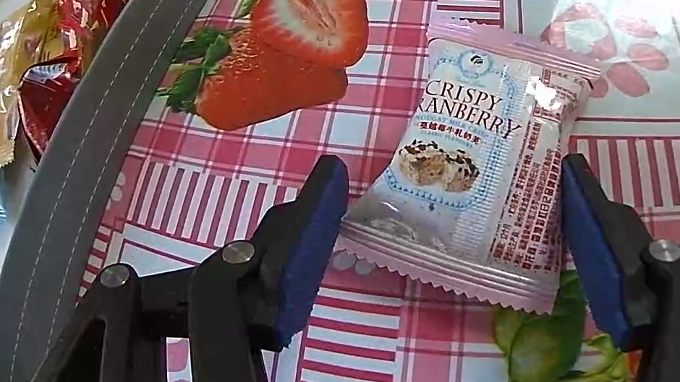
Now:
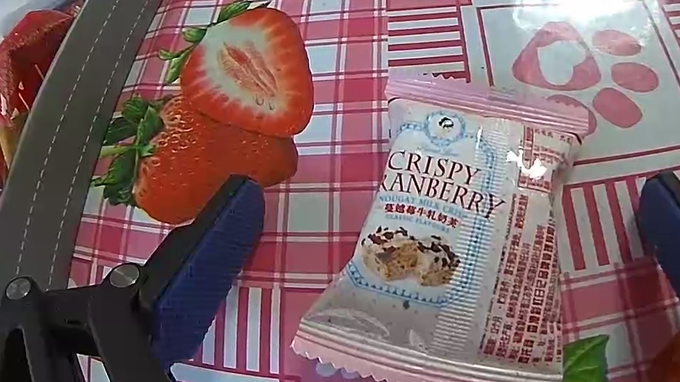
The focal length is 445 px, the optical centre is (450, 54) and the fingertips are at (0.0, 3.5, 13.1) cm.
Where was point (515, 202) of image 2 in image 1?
[529, 128]
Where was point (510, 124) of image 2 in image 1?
[531, 65]
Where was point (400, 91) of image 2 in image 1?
[440, 33]
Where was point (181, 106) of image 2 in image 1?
[249, 36]
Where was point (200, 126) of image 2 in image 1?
[263, 54]
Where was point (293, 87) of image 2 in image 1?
[351, 29]
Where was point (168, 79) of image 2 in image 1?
[239, 14]
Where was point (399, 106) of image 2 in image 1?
[438, 45]
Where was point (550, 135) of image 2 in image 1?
[565, 77]
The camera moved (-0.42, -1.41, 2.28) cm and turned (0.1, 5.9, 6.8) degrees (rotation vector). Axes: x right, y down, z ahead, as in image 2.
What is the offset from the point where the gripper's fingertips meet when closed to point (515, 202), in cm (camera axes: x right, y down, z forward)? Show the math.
Same point in image 1: (529, 128)
Lens distortion: small
Corrected for the turn = (529, 128) rotated by (-0.1, -5.9, -6.8) degrees = (491, 121)
Parallax in y = 121 - 202 = -81 px
Pixels from centre = 121 - 54 = 67 px
Depth = (focal length * move down - pixels from centre * move ahead) / parallax = (445 * (-1.41) - 67 * 2.28) / (-81) = (-627.45 - 152.76) / (-81) = -780.21 / (-81) = 9.6 cm
Right of the camera ~ 1.5 cm
Down from the camera ~ 3.4 cm
From the fingertips = (right, down, depth) - fingertips = (1.5, 3.4, 9.6) - (0.0, 3.5, 13.1) = (1.5, -0.1, -3.5) cm
Between the fingers? maybe
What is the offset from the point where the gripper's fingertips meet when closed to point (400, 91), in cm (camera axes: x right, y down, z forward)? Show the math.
Same point in image 1: (440, 33)
Lens distortion: small
Corrected for the turn = (440, 33) rotated by (-0.1, -5.9, -6.8) degrees = (392, 38)
Parallax in y = 38 - 91 = -53 px
Pixels from centre = 38 - 54 = -16 px
Depth = (focal length * move down - pixels from centre * move ahead) / parallax = (445 * (-1.41) - (-16) * 2.28) / (-53) = (-627.45 - (-36.48)) / (-53) = -590.97 / (-53) = 11.2 cm
Right of the camera = (x - centre x) * depth / focal length = (400 - 450) * 11.2 / 445 = -1.3 cm
Down from the camera = (y - centre y) * depth / focal length = (91 - 54) * 11.2 / 445 = 0.9 cm
From the fingertips = (right, down, depth) - fingertips = (-1.3, 0.9, 11.2) - (0.0, 3.5, 13.1) = (-1.3, -2.6, -1.9) cm
Between the fingers? no
